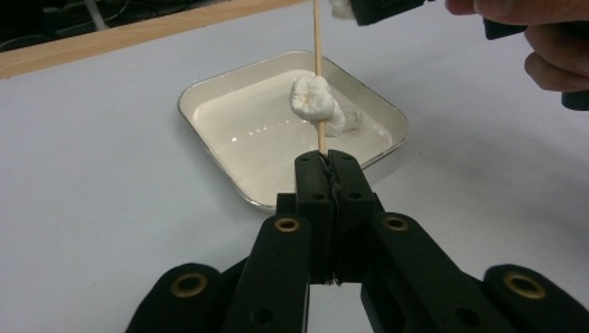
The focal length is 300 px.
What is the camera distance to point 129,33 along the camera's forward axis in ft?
1.27

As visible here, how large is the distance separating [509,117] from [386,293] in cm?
29.1

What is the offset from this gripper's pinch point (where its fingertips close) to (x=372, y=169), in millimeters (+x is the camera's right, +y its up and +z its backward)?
(51, 5, -120)

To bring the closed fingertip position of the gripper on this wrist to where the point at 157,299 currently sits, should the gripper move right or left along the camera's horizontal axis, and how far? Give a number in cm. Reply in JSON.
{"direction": "left", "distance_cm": 3.4}

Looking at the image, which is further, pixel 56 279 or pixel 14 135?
pixel 14 135

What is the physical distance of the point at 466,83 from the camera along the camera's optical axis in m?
0.31

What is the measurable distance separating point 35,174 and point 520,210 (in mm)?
352

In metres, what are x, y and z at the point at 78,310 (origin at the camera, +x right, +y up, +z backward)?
(-0.117, -0.077, -0.162)

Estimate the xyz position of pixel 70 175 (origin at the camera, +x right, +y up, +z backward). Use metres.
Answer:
(-0.163, -0.006, -0.217)

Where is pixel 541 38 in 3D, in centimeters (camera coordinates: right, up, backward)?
(13.2, 6.9, -16.0)

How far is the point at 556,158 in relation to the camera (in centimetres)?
25.0

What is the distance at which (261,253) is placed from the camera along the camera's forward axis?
62 mm

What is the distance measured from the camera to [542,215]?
214 millimetres

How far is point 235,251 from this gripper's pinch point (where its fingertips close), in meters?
0.10

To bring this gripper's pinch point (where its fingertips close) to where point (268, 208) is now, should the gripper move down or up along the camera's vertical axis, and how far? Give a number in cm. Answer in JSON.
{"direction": "down", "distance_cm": 1.9}

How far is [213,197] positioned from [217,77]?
0.12 metres

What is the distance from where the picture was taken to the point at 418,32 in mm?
380

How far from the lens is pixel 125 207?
0.20 meters

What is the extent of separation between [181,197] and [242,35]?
9.09 inches

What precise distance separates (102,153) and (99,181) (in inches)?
1.11

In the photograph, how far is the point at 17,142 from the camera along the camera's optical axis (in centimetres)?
23.5

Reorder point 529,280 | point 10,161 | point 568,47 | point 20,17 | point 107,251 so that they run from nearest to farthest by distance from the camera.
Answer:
1. point 529,280
2. point 568,47
3. point 107,251
4. point 10,161
5. point 20,17

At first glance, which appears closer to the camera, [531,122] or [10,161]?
[10,161]

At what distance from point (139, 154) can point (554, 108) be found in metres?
0.38

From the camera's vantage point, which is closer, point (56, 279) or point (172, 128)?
point (56, 279)

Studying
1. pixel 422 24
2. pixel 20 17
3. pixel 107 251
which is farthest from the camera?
pixel 20 17

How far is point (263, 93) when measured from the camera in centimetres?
28.4
